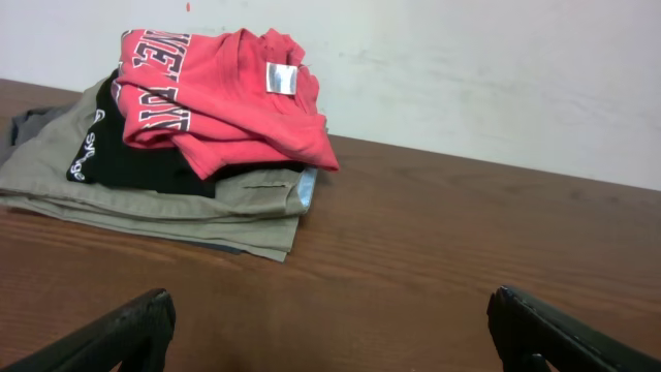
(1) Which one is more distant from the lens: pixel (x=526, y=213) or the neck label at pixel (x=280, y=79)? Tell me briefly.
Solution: Pixel (x=526, y=213).
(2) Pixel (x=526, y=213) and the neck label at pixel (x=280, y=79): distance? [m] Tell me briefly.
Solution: 0.408 meters
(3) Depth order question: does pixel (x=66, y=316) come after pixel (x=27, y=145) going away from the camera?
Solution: No
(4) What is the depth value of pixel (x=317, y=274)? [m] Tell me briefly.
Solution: I'd say 0.323 meters.
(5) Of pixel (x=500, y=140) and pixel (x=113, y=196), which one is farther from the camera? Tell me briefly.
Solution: Pixel (x=500, y=140) lies farther out.
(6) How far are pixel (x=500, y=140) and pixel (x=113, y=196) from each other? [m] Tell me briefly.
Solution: It comes to 0.605 meters.
